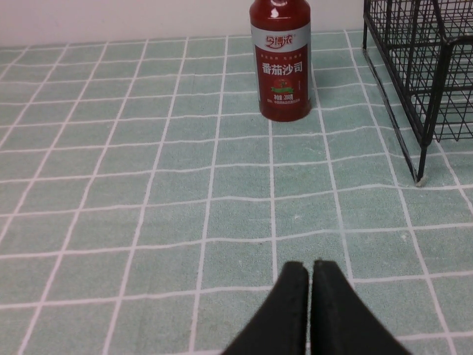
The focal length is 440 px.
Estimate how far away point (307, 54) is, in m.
0.382
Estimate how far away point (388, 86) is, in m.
0.448
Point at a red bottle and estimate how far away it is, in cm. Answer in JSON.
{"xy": [279, 16], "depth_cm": 35.1}
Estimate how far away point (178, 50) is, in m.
0.522
